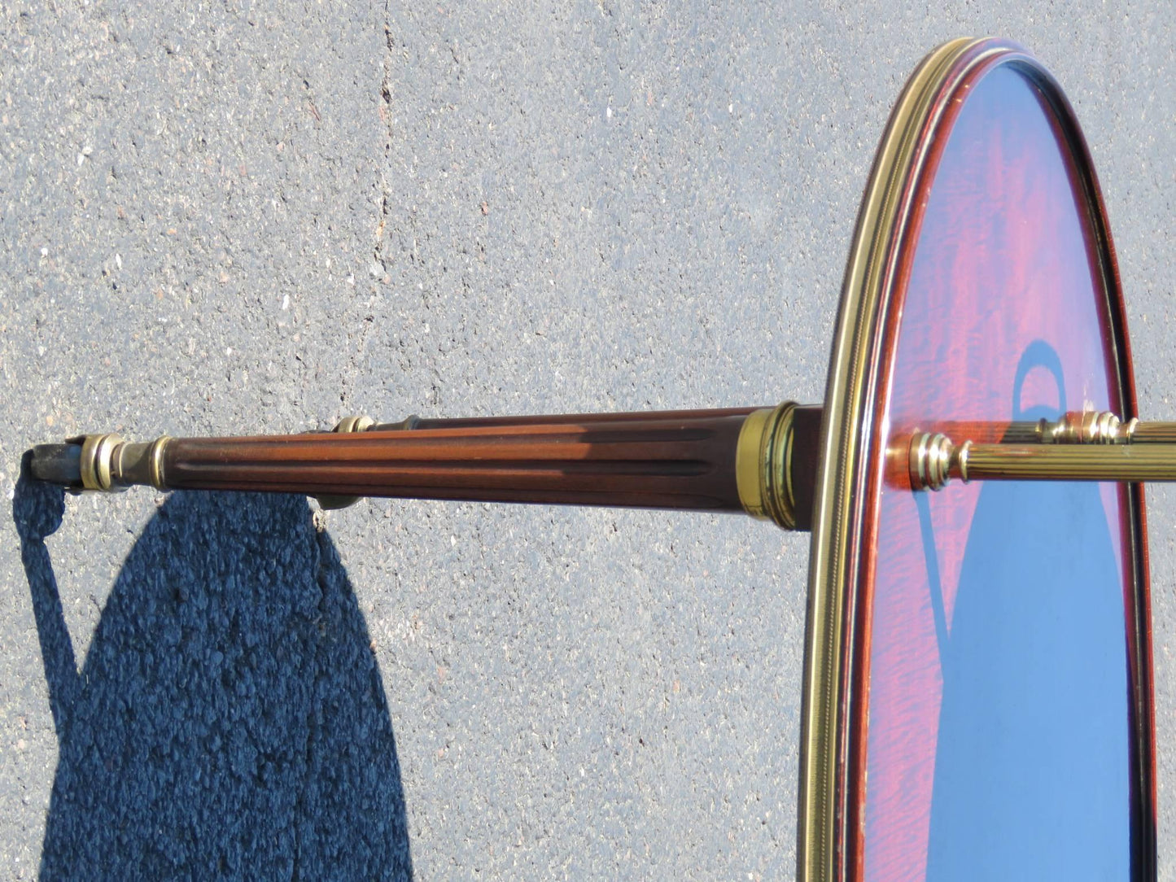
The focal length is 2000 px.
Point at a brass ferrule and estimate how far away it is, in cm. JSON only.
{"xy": [767, 465], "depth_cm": 87.0}
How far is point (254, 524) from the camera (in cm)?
128.8
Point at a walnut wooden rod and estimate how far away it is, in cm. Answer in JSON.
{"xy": [489, 461], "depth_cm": 96.1}
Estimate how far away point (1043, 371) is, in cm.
94.4
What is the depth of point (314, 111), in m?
1.370
